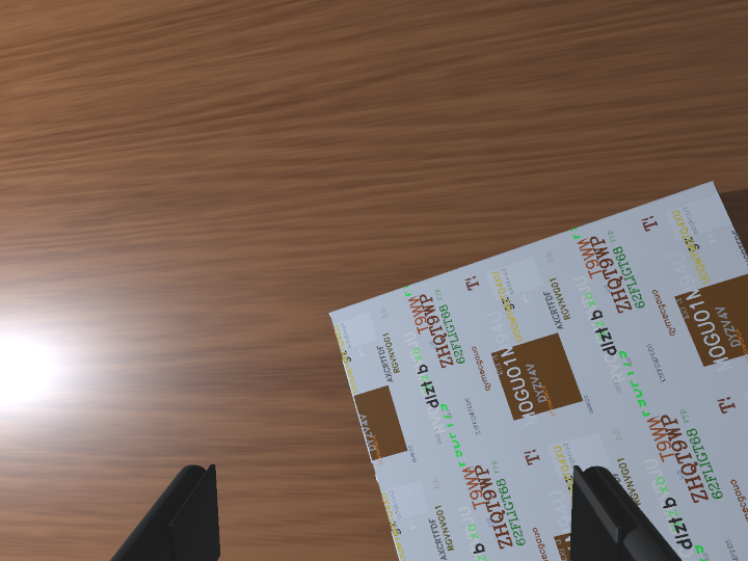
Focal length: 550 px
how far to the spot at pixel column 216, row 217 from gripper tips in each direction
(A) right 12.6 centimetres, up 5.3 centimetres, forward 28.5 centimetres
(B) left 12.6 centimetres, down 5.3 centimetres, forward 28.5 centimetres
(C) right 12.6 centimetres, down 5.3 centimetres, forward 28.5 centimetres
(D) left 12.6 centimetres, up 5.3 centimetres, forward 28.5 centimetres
(D)
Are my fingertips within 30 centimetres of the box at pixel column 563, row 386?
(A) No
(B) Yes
(B)
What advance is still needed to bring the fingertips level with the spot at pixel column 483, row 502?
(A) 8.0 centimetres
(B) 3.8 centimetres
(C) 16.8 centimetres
(C)
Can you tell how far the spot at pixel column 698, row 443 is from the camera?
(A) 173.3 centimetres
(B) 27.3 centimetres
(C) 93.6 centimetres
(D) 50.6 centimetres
(B)
